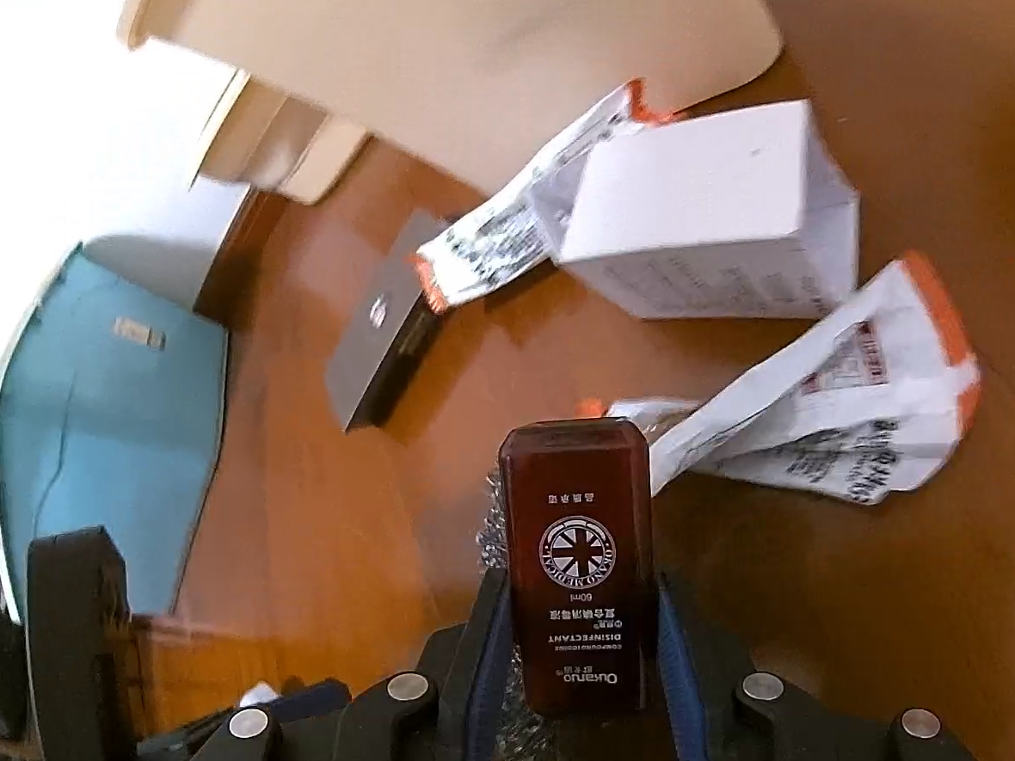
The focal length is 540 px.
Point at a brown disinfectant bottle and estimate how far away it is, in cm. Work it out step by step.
Location: (575, 481)
Endpoints: (510, 572), (651, 562)
Span in the image = √((651 - 510)² + (572 - 562)²) = 141 px
Physical span ≈ 3.0 cm
Depth = focal length × physical span / span in the image = 540 × 3.0 / 141 = 11.5 cm
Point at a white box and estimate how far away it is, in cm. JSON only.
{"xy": [728, 214], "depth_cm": 13.6}
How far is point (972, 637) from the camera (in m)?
0.119
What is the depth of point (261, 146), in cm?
47.3
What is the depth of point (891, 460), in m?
0.139
